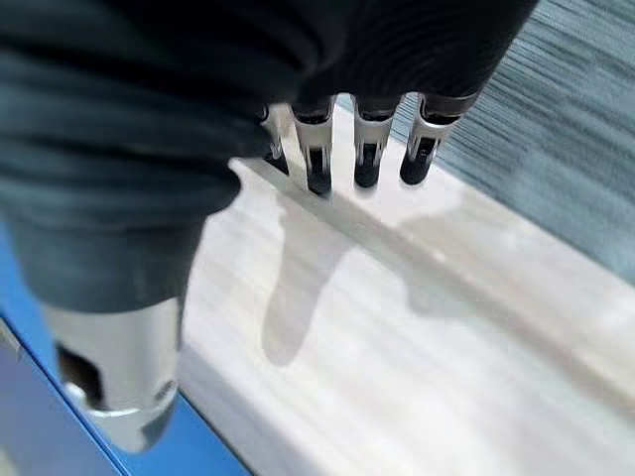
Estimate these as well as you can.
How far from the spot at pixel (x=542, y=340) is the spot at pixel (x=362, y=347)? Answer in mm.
58 mm

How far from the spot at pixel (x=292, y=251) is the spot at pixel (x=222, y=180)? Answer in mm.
56 mm

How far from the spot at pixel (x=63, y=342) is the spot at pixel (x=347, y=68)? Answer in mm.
82 mm

